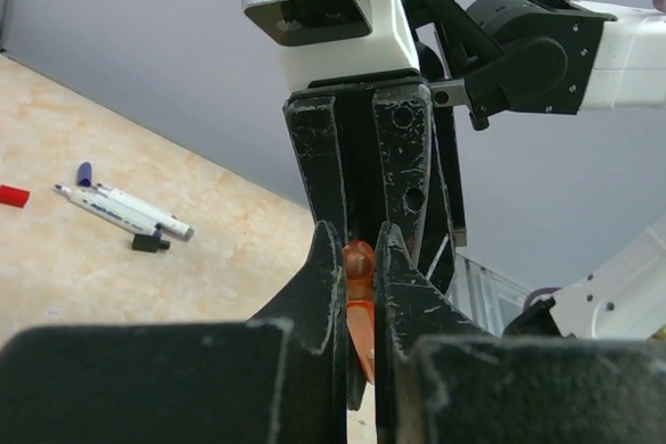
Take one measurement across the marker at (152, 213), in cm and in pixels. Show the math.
Actual span: about 11.2 cm
Edges: (98, 184), (192, 235)
Apparent span = sqrt((192 - 98)^2 + (235 - 184)^2) = 107 px
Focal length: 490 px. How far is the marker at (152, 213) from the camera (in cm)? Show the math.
Distance from the camera = focal length * actual span / apparent span = 490 * 11.2 / 107 = 51.3 cm
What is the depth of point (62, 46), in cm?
70.0
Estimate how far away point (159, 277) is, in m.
0.458
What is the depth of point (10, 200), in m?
0.440
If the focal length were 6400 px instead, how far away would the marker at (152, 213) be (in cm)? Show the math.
Distance from the camera = focal length * actual span / apparent span = 6400 * 11.2 / 107 = 669.9 cm
